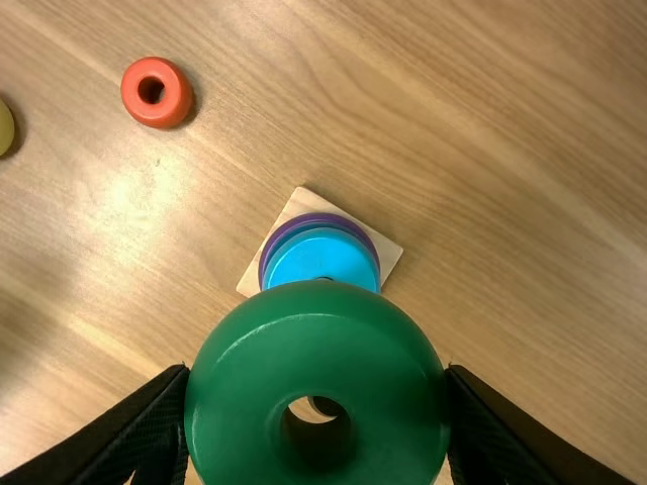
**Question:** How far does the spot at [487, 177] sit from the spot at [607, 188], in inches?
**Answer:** approx 3.5 in

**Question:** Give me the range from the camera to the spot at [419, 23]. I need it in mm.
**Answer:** Roughly 260 mm from the viewpoint.

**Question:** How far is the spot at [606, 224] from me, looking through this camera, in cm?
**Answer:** 28.5 cm, roughly.

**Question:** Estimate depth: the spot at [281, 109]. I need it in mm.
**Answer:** Around 266 mm.

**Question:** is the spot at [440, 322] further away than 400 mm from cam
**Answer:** no

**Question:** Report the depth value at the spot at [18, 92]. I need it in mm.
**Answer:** 259 mm, roughly.

